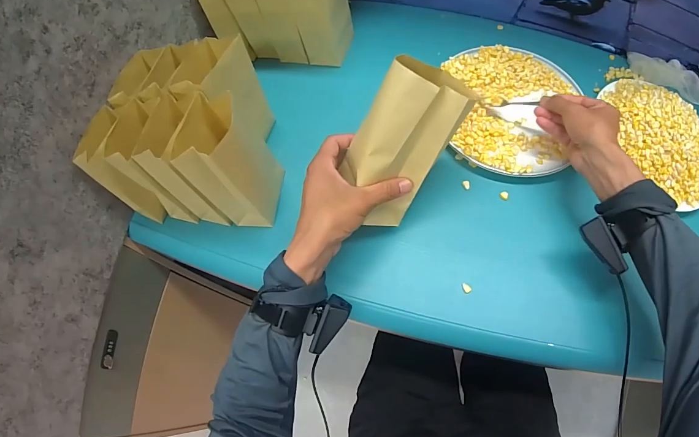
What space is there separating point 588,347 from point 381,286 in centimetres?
27.3

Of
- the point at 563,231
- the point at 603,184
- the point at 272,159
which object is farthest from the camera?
the point at 272,159

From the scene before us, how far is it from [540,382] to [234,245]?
1.864 ft

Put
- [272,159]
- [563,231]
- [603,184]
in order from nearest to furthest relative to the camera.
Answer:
1. [603,184]
2. [563,231]
3. [272,159]

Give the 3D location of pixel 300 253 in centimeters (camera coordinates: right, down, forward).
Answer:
(-5.0, 3.5, 38.0)

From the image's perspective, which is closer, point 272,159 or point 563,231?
point 563,231

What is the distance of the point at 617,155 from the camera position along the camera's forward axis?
1.060 feet

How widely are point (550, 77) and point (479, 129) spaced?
0.577 ft

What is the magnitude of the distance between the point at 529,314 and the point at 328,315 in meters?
0.237

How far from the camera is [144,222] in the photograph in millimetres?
559

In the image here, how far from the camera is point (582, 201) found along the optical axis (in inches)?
17.69

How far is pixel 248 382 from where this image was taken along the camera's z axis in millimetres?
373

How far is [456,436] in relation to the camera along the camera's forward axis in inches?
18.73

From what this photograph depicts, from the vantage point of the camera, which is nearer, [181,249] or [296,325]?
[296,325]

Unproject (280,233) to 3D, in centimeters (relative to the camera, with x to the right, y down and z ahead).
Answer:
(-9.5, 2.0, 50.7)

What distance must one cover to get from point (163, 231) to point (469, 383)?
1.967ft

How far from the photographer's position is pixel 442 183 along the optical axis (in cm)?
49.0

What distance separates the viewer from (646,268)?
0.993 ft

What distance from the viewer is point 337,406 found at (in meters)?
1.080

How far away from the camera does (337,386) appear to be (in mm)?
1077

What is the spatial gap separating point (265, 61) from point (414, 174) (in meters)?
0.399

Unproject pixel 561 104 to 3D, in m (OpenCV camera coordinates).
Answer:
(0.257, -0.145, 0.398)
